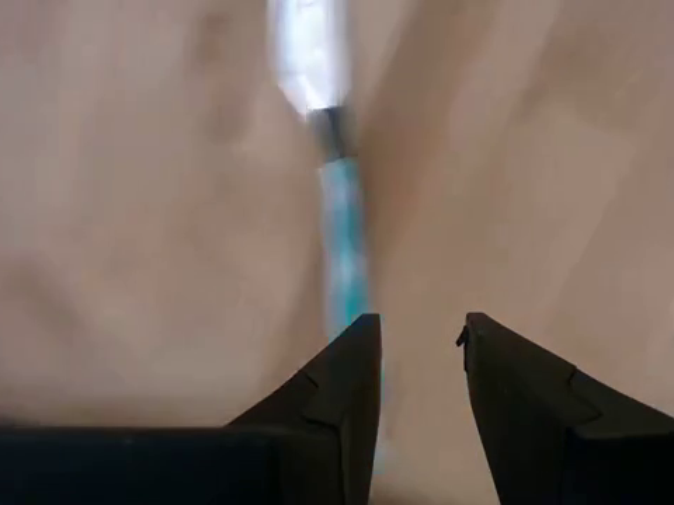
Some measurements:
[request] Where in the image do you see the teal handle, and how far from the camera (in inches)?
[reply] (343, 246), 6.2 inches
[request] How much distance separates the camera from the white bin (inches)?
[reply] There isn't a white bin in this view.
